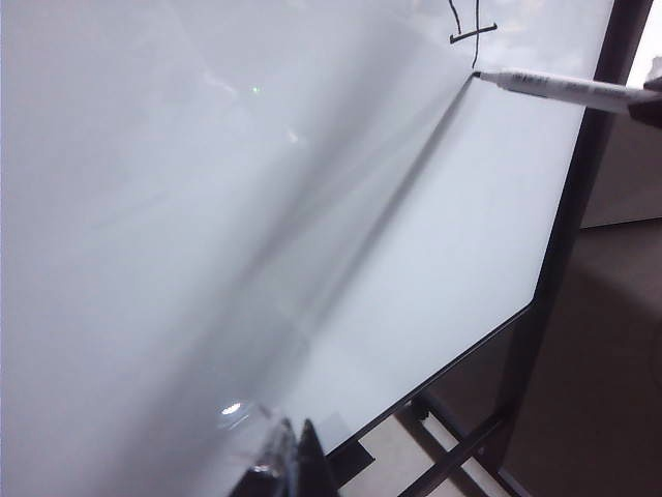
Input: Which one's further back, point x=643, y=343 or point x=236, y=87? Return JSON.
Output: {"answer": "point x=643, y=343"}
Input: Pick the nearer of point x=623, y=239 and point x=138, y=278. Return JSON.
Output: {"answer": "point x=138, y=278"}
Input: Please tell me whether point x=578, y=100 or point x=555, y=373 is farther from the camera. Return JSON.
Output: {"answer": "point x=555, y=373"}
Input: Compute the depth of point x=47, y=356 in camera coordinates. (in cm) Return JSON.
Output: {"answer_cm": 25.3}
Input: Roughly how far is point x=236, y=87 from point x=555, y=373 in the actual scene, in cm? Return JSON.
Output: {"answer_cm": 134.5}
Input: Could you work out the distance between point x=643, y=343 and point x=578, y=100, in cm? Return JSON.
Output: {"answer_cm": 134.7}
